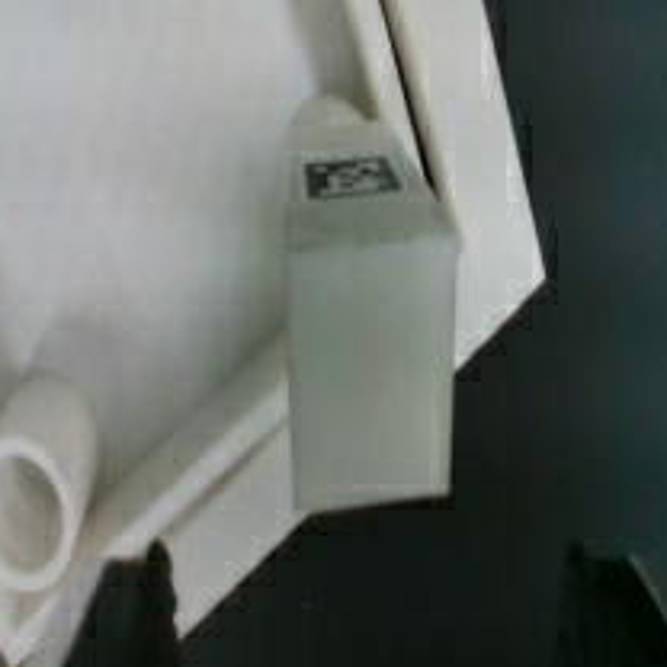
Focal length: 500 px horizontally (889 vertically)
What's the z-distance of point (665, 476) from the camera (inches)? 8.3
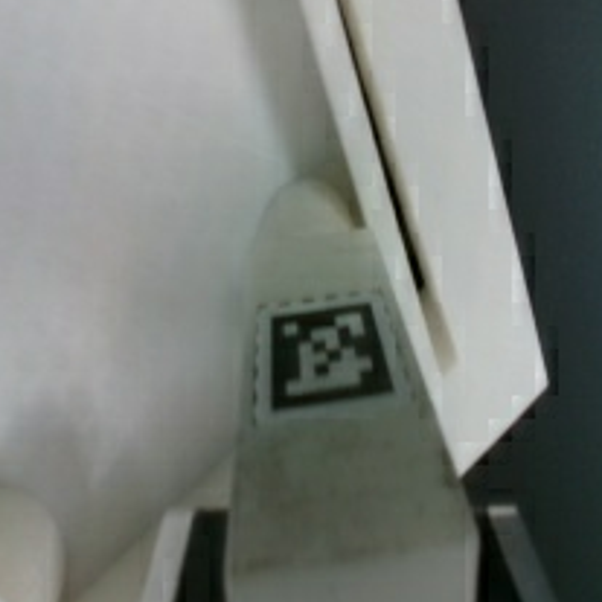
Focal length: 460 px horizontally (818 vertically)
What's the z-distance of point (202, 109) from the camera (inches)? 5.0
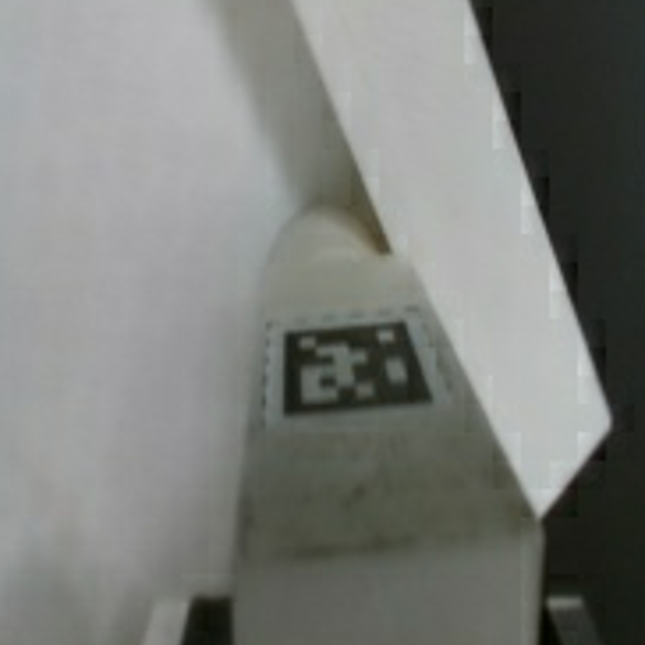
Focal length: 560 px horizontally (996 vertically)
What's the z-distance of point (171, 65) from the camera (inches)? 5.1
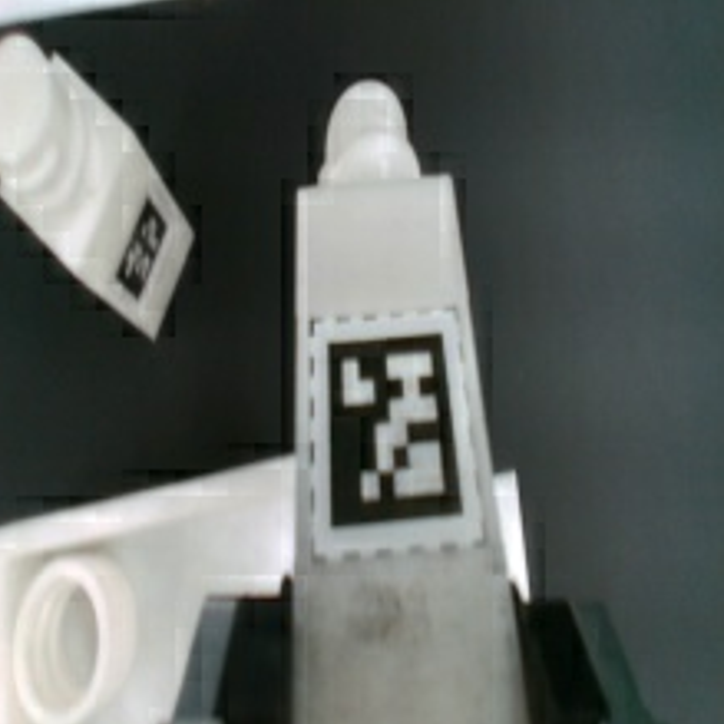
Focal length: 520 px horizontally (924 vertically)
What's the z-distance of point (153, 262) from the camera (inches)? 7.9
